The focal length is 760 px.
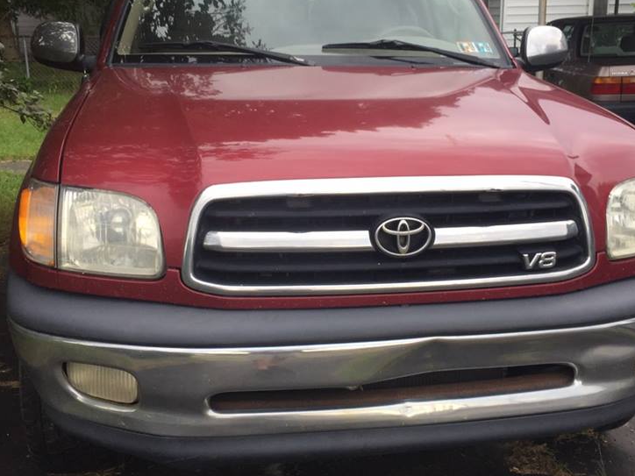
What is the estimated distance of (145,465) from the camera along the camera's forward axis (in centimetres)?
278

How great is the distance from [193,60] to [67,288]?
1.26m

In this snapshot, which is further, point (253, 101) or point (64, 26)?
point (64, 26)

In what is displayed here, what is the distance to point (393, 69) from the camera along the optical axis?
287cm

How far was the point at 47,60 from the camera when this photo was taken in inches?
134

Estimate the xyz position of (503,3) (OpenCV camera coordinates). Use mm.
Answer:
(4846, -6118, 19637)

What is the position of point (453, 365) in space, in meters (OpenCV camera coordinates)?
(0.35, 0.33, 1.97)

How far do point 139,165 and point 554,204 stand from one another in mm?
1112

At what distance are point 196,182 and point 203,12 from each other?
1495mm

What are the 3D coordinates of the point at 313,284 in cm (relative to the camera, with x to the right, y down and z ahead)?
(-1, 12, 196)

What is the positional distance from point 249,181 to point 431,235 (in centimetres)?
49

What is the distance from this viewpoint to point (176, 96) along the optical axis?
2466mm

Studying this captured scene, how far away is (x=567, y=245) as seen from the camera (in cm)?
209

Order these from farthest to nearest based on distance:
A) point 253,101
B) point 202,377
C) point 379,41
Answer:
point 379,41
point 253,101
point 202,377

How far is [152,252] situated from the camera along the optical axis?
1.96 m

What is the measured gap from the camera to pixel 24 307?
6.62ft

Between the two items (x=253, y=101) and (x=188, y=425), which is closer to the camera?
(x=188, y=425)

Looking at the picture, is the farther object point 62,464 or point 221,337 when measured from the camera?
point 62,464

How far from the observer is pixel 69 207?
2006mm

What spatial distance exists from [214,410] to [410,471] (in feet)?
3.42

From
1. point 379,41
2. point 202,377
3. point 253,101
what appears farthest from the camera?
point 379,41

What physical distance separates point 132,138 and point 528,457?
180 cm

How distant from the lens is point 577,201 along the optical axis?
2.06 m
